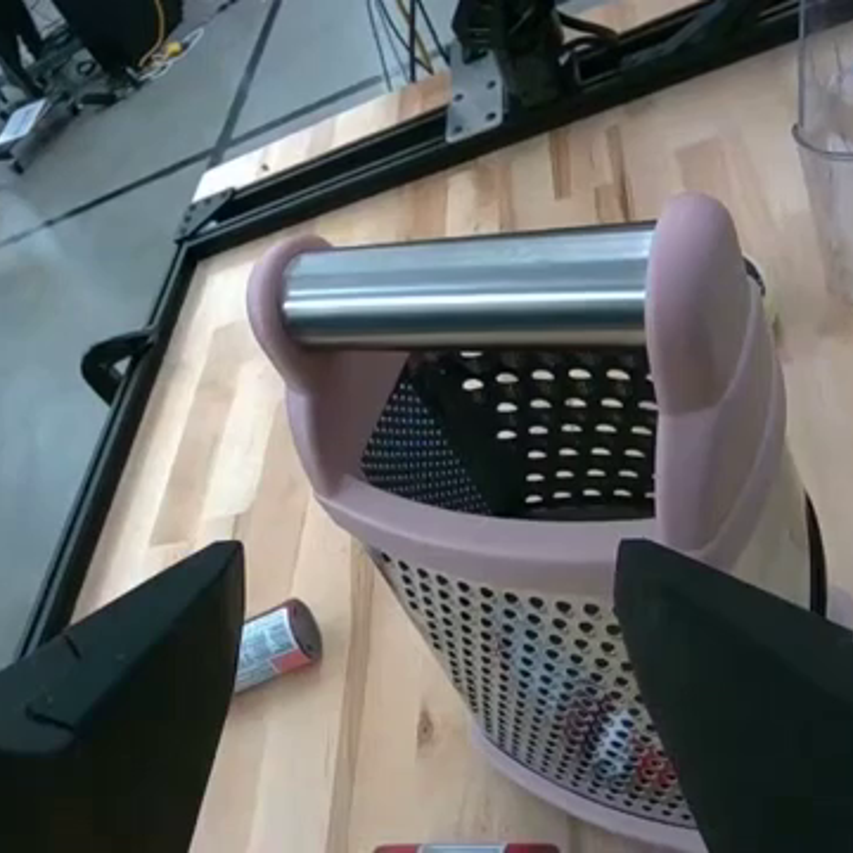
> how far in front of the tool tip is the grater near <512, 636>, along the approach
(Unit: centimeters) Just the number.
7.6
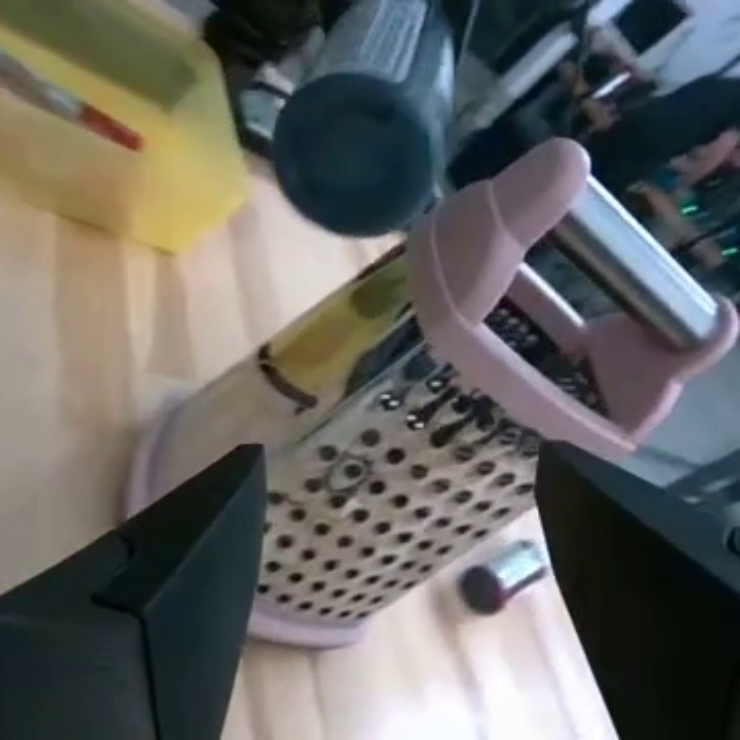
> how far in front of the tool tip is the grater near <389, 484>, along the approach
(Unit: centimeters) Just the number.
13.5
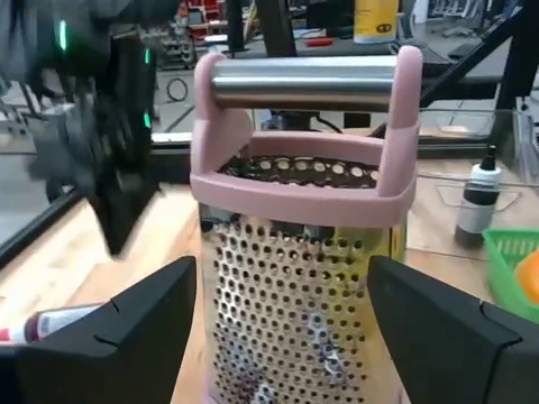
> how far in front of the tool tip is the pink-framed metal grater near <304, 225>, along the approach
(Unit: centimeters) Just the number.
6.1
